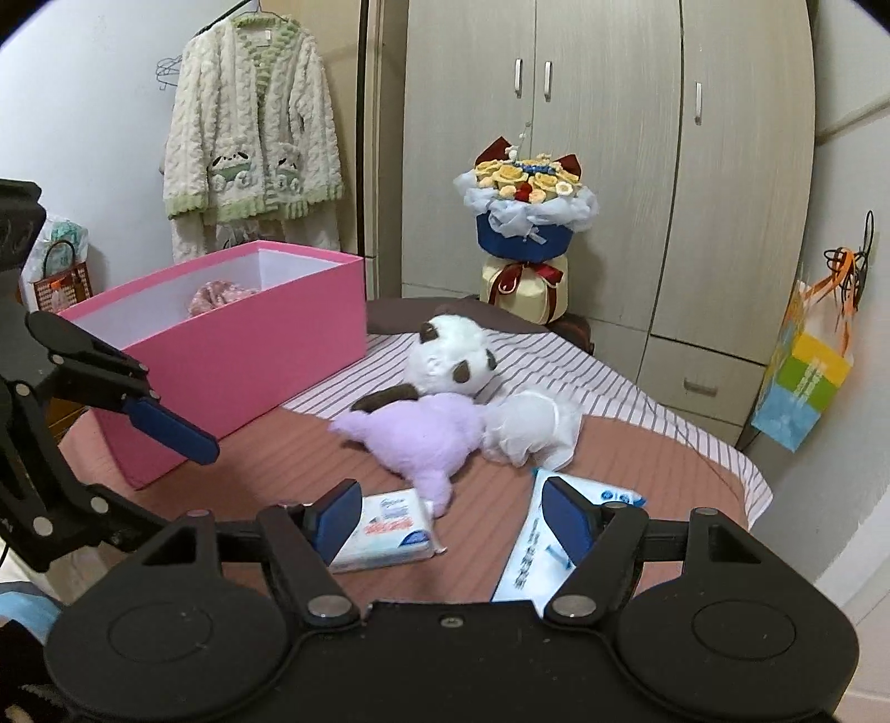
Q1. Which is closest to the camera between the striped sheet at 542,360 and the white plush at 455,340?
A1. white plush

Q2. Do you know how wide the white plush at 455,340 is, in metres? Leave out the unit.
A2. 0.072

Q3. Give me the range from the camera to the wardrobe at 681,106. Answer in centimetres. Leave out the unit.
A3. 65.5

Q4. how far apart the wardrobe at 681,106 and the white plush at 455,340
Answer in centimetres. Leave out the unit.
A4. 85.0

